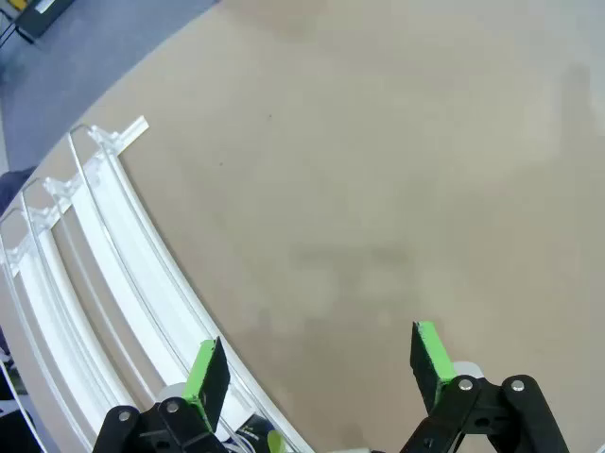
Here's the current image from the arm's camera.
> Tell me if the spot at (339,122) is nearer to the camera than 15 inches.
yes
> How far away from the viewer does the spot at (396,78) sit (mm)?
257 millimetres
